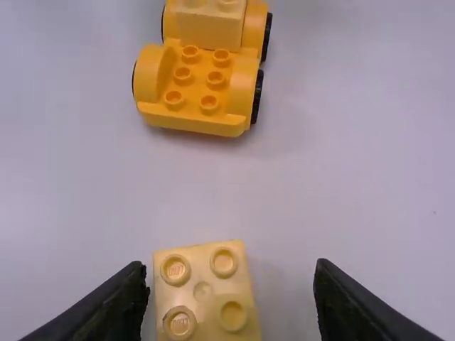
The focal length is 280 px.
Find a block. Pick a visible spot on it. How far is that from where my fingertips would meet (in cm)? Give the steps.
Where the fingertips would meet: at (230, 276), depth ≈ 9.5 cm
Block: at (204, 301), depth ≈ 8.9 cm
Forward = object depth - fingertip depth = 8.9 - 9.5 = -0.6 cm
Right of the fingertips ≈ -0.8 cm
Down from the fingertips ≈ 0.6 cm
Distance = √(forward² + right² + down²) = √((-0.6)² + (-0.8)² + 0.6²) = 1.2 cm
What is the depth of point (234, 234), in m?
0.121
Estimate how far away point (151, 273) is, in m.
0.112
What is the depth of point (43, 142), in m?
0.142
